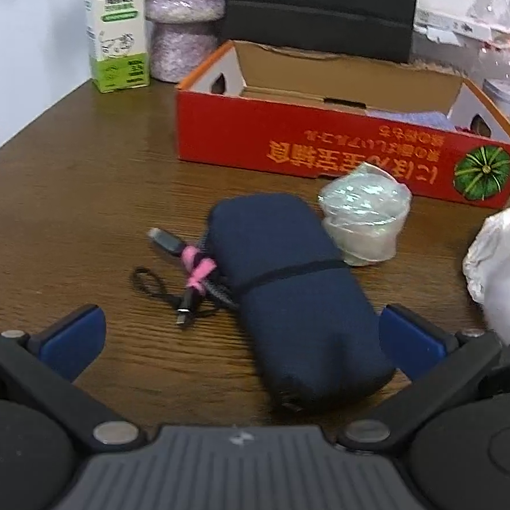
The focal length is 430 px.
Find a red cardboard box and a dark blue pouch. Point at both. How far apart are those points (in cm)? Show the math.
Red cardboard box: at (259, 107), depth ≈ 35.9 cm
Dark blue pouch: at (310, 322), depth ≈ 20.5 cm
Offset in the image plane ≈ 14.1 cm
Depth offset = 35.9 - 20.5 = 15.4 cm
Straight-line distance = sqrt(offset in the image plane^2 + depth offset^2) = sqrt(14.1^2 + 15.4^2) = 20.9 cm
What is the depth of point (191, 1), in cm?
53.2
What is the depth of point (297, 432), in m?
0.060
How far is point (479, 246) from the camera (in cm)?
28.5
